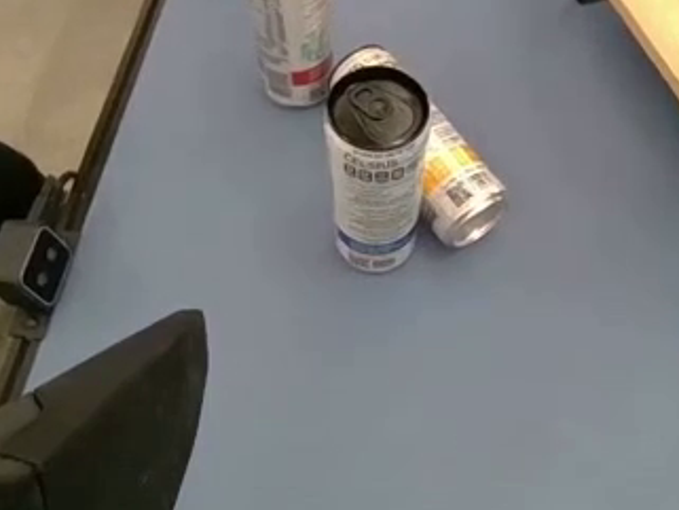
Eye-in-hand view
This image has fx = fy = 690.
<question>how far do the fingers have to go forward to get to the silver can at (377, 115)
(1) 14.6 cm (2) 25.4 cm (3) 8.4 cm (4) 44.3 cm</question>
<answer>2</answer>
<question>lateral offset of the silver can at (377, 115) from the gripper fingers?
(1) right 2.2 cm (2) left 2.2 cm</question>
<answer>2</answer>
